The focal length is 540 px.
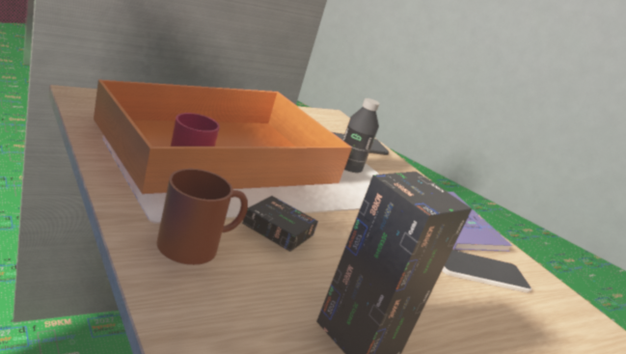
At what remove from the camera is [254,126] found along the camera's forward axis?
1.14 metres

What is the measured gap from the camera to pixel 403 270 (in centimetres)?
54.2

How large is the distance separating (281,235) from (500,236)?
43.6 cm

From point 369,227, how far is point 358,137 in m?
0.49

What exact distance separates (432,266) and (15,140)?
7.878ft

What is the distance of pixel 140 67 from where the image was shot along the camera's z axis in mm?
1336

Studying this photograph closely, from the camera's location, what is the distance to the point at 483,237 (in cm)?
95.9

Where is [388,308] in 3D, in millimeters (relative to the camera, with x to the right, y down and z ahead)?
(77, 134, 562)

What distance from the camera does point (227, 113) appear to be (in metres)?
1.10

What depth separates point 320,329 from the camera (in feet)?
2.10

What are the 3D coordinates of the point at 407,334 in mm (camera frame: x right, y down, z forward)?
(107, 179, 625)

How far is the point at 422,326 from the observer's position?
705 millimetres

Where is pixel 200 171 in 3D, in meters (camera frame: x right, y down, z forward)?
(-0.146, -0.008, 0.697)

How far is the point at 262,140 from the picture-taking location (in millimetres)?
1085

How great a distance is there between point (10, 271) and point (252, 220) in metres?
1.30

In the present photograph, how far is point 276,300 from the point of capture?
66.1 cm
